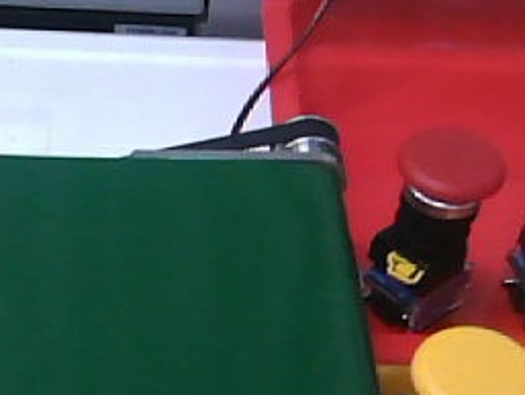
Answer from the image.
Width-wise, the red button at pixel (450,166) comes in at 4 cm.
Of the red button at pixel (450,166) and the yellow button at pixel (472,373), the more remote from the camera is the red button.
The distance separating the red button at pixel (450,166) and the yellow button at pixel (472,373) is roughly 9 cm.
